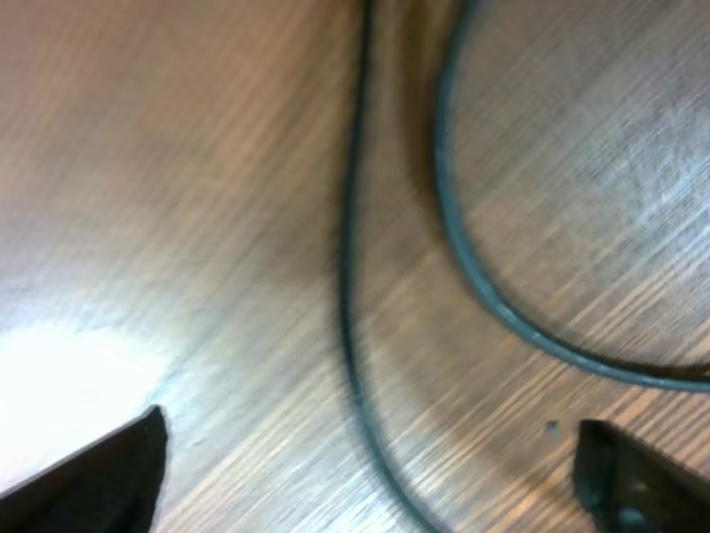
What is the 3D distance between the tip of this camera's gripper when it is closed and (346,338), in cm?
3.9

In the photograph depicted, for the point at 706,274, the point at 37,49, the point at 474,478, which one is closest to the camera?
the point at 37,49

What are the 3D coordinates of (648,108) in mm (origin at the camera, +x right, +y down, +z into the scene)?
(71, -38, 112)

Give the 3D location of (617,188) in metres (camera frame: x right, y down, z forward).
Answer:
(0.067, -0.020, 0.119)

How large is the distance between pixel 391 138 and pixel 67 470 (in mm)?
89

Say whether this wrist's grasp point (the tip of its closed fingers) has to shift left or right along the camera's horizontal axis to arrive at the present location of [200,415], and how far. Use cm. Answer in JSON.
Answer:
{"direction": "left", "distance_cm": 4.8}

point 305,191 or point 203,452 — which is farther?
point 203,452

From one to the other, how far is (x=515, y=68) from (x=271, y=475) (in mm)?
130

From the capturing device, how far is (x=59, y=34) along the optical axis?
104 millimetres

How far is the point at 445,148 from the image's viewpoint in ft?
0.375

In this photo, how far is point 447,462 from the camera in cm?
14.6

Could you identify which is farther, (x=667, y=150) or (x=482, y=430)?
(x=482, y=430)

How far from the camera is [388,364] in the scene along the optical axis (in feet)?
0.438

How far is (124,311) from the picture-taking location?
12.5 cm

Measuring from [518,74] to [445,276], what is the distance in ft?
0.169

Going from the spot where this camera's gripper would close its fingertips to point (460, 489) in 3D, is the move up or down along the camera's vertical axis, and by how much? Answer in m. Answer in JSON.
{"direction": "down", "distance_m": 0.036}

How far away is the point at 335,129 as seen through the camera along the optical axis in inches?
4.41

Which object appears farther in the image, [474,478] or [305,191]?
[474,478]

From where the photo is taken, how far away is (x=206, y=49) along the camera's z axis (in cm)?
10.5

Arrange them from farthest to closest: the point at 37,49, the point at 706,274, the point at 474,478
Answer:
the point at 474,478 > the point at 706,274 > the point at 37,49

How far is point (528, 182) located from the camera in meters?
0.117

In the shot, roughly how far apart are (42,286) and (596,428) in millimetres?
131

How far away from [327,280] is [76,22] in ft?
0.258

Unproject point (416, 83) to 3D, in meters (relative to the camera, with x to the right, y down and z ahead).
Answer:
(0.014, -0.042, 0.109)

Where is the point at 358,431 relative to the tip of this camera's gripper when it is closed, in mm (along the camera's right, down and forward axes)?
(-3, 14, 46)

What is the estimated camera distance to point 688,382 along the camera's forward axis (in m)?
0.139

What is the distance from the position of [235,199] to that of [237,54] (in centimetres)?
3.2
